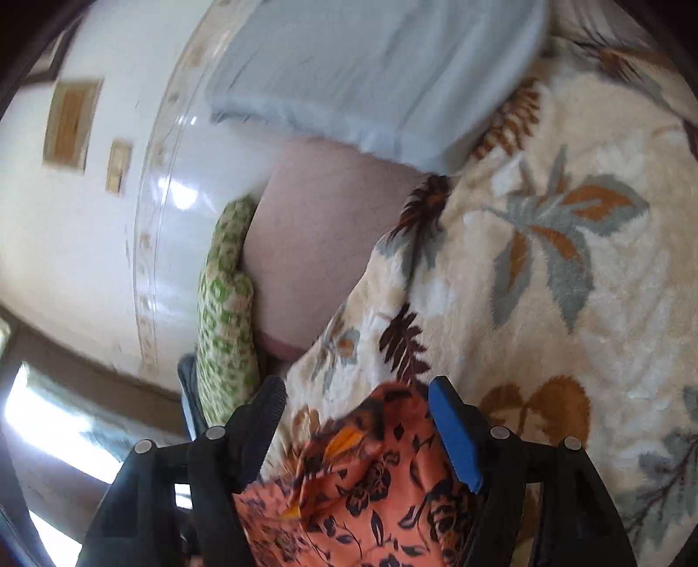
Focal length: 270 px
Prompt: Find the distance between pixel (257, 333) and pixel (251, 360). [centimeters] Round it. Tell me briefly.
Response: About 6 cm, straight-line.

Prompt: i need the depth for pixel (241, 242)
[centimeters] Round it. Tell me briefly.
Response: About 54 cm.

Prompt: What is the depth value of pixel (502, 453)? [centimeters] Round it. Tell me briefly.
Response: That's 6 cm.

